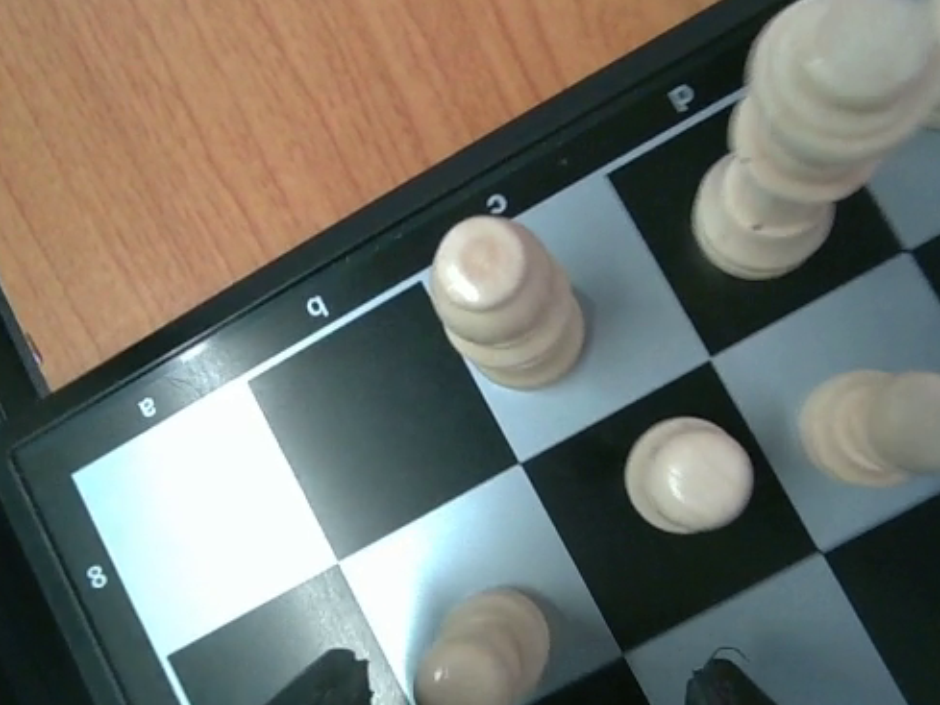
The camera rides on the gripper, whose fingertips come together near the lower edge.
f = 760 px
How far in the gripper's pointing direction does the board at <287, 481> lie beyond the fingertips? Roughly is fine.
About 3 cm.
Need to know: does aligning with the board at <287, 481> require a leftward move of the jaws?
Yes.
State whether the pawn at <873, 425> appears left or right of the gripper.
Right.
